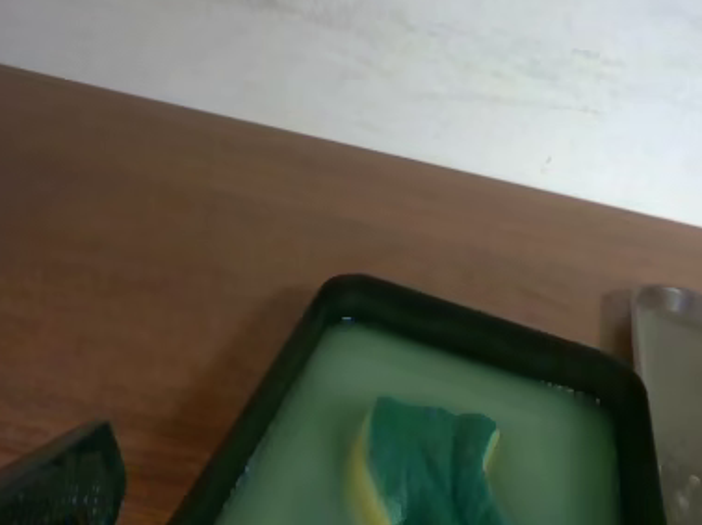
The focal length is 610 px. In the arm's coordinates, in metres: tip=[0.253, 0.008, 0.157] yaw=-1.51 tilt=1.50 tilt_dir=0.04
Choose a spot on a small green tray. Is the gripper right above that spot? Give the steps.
Small green tray: pixel (361, 299)
Going straight down, the gripper lands: below the image
Offset right in the image: about -0.004 m
Offset up in the image: about 0.231 m
Image right, in the arm's axes = (cos(yaw), sin(yaw)) = (cos(-1.51), sin(-1.51)) = (0.061, -0.998)
Image up, in the arm's axes = (-sin(yaw), cos(yaw)) = (0.998, 0.061)
Move = offset right * image right + offset up * image up = -0.004 * (0.061, -0.998) + 0.231 * (0.998, 0.061) = (0.230, 0.018) m
New position = tip + move = (0.253, 0.008) + (0.230, 0.018) = (0.483, 0.026) m
Distance to move = sqrt(0.230^2 + 0.018^2) = 0.231 m
Lined up (within 0.02 m)? 0.231 >= 0.02, so no
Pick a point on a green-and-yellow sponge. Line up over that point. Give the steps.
Green-and-yellow sponge: pixel (431, 522)
Going straight down, the gripper lands: below the image
Offset right in the image: about 0.037 m
Offset up in the image: about 0.087 m
Image right, in the arm's axes = (cos(yaw), sin(yaw)) = (cos(-1.51), sin(-1.51)) = (0.061, -0.998)
Image up, in the arm's axes = (-sin(yaw), cos(yaw)) = (0.998, 0.061)
Move = offset right * image right + offset up * image up = 0.037 * (0.061, -0.998) + 0.087 * (0.998, 0.061) = (0.089, -0.032) m
New position = tip + move = (0.253, 0.008) + (0.089, -0.032) = (0.342, -0.024) m
Distance to move = sqrt(0.089^2 + (-0.032)^2) = 0.095 m
Already lined up (within 0.02 m)? 0.095 >= 0.02, so no
